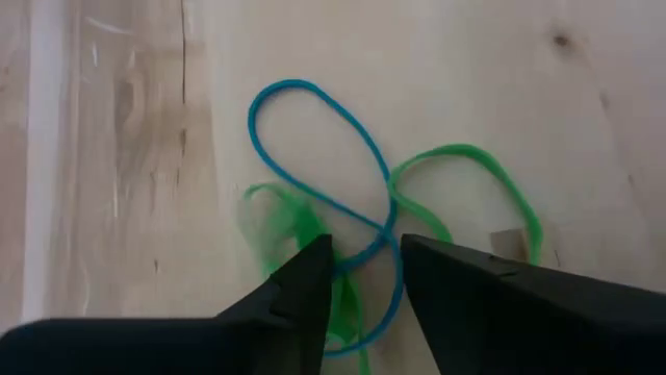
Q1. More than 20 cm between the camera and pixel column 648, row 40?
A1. No.

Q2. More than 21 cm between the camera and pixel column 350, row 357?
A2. No.

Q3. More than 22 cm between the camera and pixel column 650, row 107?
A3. No.

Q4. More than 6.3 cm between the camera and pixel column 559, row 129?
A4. Yes.

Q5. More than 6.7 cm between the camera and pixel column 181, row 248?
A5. Yes.

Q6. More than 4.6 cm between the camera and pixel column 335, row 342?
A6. Yes.

